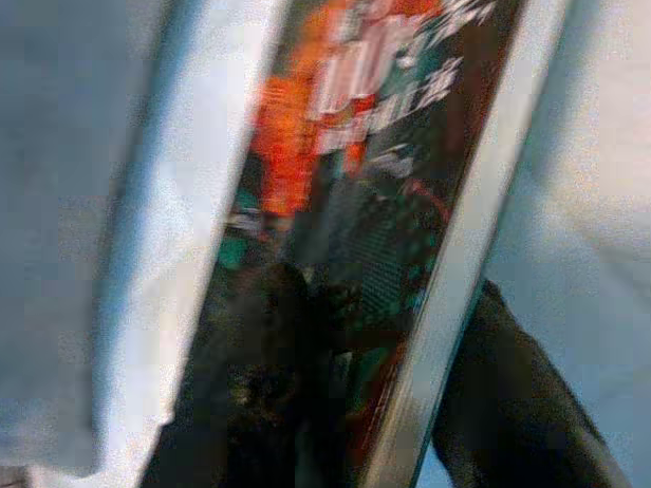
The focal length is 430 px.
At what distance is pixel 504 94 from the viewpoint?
67mm

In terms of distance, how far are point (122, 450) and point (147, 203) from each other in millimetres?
132

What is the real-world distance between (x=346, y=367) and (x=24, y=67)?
8.03 inches

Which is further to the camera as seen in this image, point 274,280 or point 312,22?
point 312,22

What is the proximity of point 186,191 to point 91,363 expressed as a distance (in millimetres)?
119

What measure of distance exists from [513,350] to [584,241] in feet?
0.19

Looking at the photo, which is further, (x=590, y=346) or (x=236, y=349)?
(x=590, y=346)

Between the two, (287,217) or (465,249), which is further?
(287,217)

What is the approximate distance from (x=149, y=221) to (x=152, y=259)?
2.1cm

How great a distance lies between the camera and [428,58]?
91mm

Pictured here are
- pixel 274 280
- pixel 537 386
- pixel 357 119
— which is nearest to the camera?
pixel 537 386

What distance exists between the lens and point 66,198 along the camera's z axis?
0.22 metres

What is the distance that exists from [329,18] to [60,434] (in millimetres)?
248

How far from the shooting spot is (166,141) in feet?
0.74

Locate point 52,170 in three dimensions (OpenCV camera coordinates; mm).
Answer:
(-135, -36, 208)

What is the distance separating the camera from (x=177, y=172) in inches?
8.53

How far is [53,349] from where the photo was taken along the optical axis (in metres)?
0.23

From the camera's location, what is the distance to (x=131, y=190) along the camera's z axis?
0.783 feet

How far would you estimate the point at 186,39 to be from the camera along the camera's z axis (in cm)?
22.8

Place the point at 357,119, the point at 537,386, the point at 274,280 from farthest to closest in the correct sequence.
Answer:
the point at 357,119 → the point at 274,280 → the point at 537,386

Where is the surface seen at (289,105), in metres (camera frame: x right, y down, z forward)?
(-0.013, -0.049, 0.148)

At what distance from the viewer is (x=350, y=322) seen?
3.26 inches

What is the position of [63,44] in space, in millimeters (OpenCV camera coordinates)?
(-124, -94, 199)
